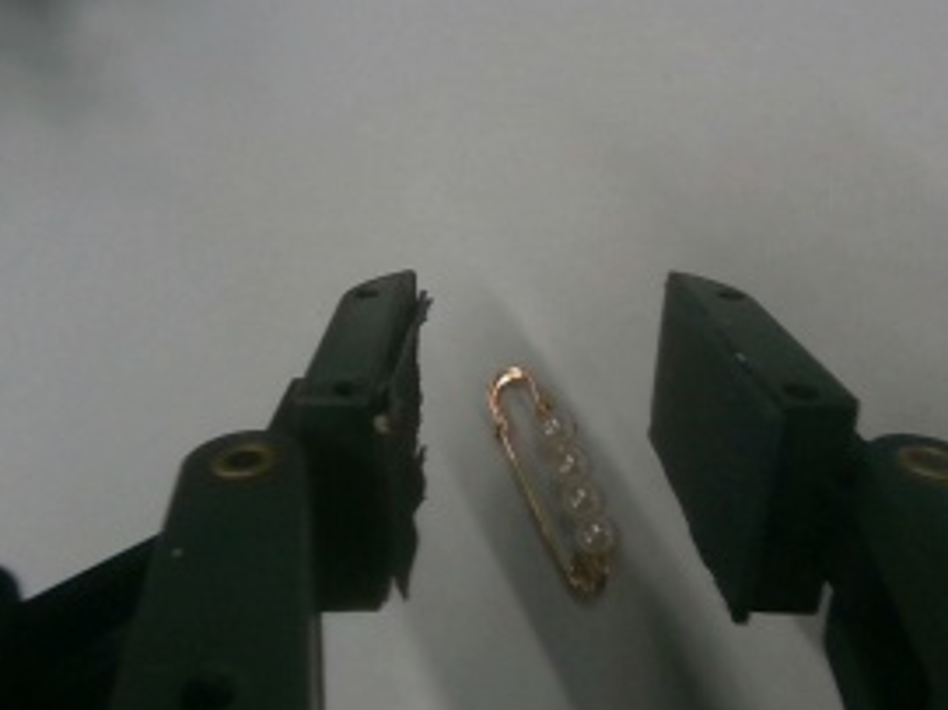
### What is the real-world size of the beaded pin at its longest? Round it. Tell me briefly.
The length of the beaded pin is about 4cm.

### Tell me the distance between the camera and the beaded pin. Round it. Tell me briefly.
The depth of the beaded pin is 12cm.

